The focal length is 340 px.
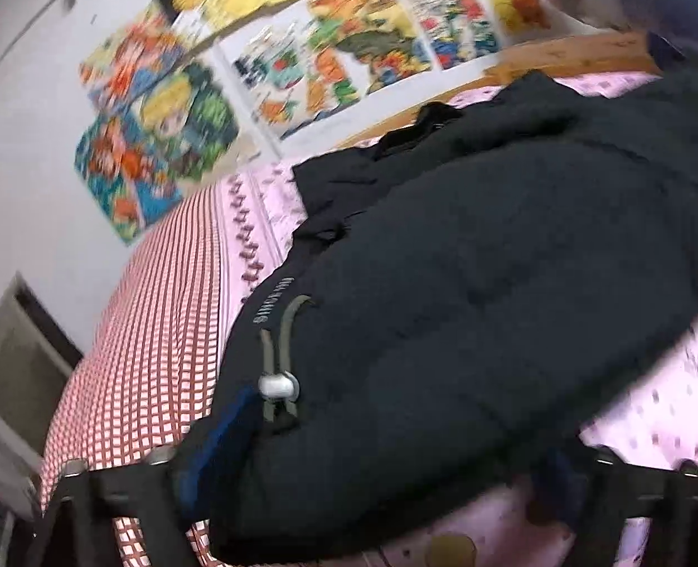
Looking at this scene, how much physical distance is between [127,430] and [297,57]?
0.928m

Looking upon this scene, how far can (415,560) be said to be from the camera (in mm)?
94

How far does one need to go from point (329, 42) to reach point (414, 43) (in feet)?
0.821

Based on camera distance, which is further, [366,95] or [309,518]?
[366,95]

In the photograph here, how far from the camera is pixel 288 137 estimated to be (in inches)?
34.73

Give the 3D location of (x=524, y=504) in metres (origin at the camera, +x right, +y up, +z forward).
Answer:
(0.059, -0.077, 0.090)

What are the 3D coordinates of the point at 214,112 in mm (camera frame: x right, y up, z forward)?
(-374, 460, 805)

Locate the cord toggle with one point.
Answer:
(277, 386)

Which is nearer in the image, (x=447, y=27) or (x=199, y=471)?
(x=199, y=471)

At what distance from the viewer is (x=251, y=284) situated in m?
0.361

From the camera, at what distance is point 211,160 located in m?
0.859

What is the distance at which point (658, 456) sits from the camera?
0.075 m

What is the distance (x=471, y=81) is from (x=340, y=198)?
31.78 inches

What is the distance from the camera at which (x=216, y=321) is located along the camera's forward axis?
0.997 ft

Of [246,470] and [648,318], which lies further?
[246,470]

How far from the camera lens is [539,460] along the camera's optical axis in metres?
0.077

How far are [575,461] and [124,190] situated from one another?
1097mm

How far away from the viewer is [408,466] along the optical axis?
3.14 inches
